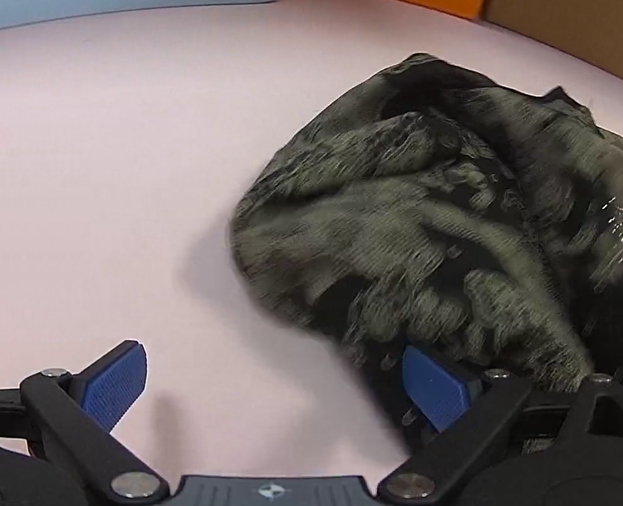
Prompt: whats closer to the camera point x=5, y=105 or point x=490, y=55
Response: point x=5, y=105

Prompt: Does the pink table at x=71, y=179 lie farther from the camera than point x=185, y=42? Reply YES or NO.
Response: NO

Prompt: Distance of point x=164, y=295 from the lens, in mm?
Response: 194 mm

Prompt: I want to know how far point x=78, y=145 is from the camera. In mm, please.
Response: 238 mm

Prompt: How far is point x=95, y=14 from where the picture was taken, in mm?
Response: 326 mm

